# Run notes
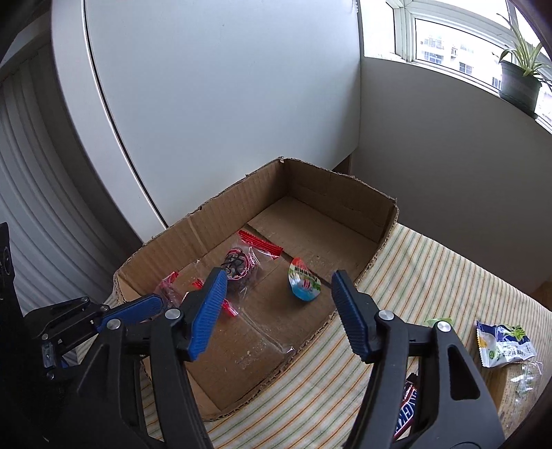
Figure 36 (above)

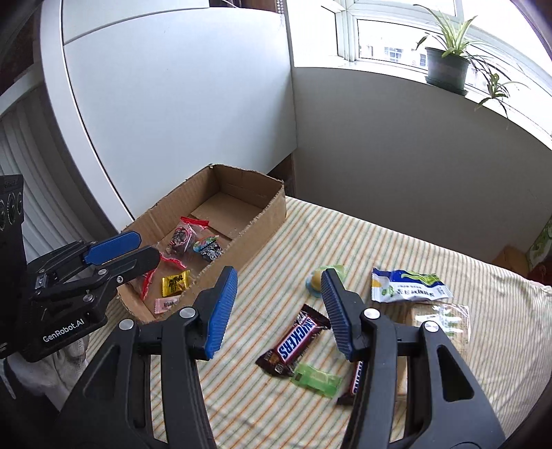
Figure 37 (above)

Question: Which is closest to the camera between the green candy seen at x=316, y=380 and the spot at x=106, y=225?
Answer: The green candy seen at x=316, y=380.

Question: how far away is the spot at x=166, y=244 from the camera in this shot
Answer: 31.4 centimeters.

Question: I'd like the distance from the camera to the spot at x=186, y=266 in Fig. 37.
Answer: 27.7 centimeters.

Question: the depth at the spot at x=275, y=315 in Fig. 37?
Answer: 22.5 centimeters.

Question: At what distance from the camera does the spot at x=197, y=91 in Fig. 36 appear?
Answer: 21.6 centimeters.

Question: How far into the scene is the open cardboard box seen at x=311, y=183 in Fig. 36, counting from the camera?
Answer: 26.5 centimeters.

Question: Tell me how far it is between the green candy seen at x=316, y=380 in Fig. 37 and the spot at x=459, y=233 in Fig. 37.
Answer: 77.9 centimeters.

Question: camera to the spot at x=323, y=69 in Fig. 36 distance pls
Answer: 36.7 centimeters.

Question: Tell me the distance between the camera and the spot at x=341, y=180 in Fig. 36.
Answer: 23.0 centimeters.

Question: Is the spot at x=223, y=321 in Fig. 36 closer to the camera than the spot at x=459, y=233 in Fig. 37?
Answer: Yes.

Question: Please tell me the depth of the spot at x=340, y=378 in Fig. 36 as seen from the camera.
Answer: 13.7 centimeters.

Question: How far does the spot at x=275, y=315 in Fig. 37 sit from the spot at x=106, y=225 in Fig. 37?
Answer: 43.1 centimeters.

